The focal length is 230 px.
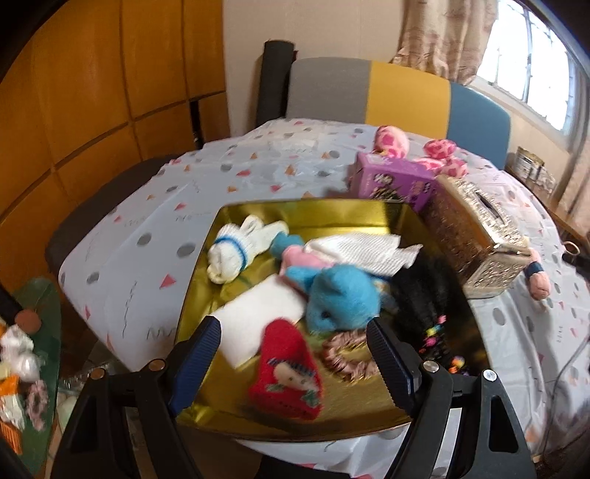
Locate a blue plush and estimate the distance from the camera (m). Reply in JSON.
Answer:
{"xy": [340, 294], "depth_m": 0.179}

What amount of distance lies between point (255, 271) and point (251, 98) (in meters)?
1.349

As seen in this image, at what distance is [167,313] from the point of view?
0.770 feet

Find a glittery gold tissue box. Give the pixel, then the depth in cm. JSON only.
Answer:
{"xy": [476, 243], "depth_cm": 20.0}

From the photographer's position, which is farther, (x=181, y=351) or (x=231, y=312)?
(x=231, y=312)

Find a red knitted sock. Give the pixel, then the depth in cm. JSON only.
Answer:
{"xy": [287, 375], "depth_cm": 16.2}

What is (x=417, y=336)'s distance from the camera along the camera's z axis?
184 mm

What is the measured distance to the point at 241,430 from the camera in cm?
15.3

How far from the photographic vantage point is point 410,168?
281mm

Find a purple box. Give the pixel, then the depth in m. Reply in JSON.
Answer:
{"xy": [395, 180], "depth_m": 0.279}

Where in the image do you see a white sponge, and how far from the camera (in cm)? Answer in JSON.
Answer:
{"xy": [257, 316], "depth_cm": 20.8}

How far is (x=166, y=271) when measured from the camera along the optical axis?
28.3 centimetres

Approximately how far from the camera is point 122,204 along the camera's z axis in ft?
1.435

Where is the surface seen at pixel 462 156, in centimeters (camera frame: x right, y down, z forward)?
(64.3, -38.4, 61.7)

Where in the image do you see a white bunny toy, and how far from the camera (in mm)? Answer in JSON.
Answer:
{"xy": [235, 251], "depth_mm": 242}

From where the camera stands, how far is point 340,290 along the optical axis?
0.577 feet

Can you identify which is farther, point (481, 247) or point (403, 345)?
point (481, 247)

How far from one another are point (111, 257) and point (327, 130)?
0.726m

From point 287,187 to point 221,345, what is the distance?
319mm

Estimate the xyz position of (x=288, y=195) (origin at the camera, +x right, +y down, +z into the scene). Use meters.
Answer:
(-0.008, -0.113, 0.399)

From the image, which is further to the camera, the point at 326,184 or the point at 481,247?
the point at 326,184

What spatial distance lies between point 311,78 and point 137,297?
3.550 feet

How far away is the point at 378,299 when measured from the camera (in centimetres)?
19.3
